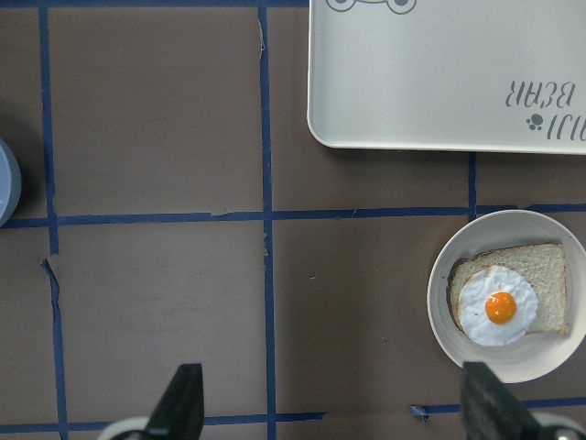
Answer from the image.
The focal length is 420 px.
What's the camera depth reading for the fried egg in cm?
47.1
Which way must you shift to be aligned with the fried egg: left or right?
right
